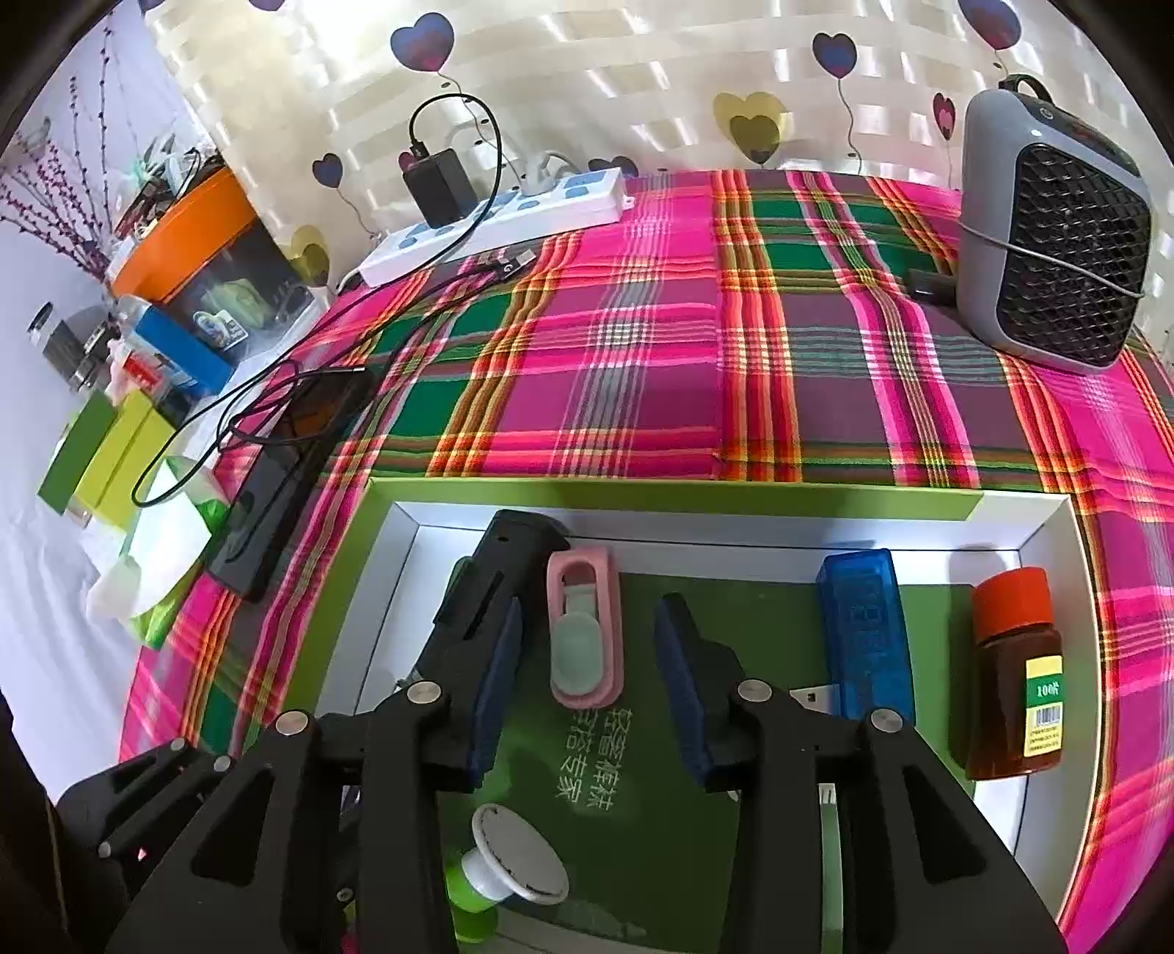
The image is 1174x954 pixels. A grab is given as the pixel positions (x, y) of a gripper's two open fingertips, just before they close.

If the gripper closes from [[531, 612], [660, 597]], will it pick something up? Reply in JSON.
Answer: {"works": false, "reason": "blocked"}

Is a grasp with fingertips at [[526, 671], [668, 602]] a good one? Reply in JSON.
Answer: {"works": true}

